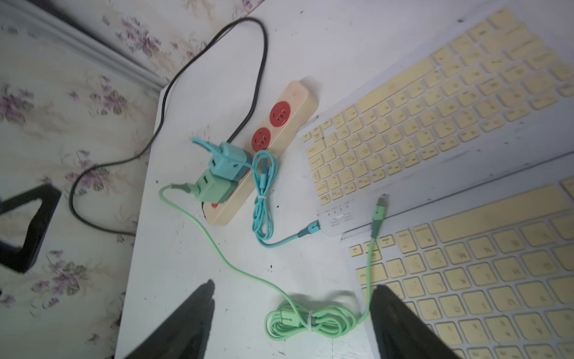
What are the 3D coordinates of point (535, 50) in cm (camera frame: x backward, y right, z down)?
(-17.6, 21.4, -10.4)

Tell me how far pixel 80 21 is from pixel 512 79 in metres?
0.914

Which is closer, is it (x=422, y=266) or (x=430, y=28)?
(x=422, y=266)

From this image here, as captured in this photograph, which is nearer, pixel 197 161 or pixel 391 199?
pixel 391 199

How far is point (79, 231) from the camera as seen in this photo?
531 millimetres

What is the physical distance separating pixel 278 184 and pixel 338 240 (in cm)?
11.7

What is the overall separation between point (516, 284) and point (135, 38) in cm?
88.5

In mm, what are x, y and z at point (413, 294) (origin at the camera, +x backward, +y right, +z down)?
(-191, 116, 98)

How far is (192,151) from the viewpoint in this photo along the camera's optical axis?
1.608ft

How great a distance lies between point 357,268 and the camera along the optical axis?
225 mm

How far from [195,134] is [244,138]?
183 mm

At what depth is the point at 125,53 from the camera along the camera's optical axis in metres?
0.649

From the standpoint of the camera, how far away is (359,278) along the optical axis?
221 millimetres

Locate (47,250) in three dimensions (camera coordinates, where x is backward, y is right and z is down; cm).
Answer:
(-48.5, -55.1, 15.2)

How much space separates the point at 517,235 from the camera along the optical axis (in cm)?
16.0

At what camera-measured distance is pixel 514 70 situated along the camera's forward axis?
0.182 meters

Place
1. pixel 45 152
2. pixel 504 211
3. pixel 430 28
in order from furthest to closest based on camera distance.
pixel 45 152
pixel 430 28
pixel 504 211

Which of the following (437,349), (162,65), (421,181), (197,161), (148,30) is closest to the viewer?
(437,349)

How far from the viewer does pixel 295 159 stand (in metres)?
0.307

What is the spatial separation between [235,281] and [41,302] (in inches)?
19.55

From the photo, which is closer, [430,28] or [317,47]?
[430,28]

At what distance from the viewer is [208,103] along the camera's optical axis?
19.54 inches

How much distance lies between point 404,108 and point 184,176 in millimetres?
456
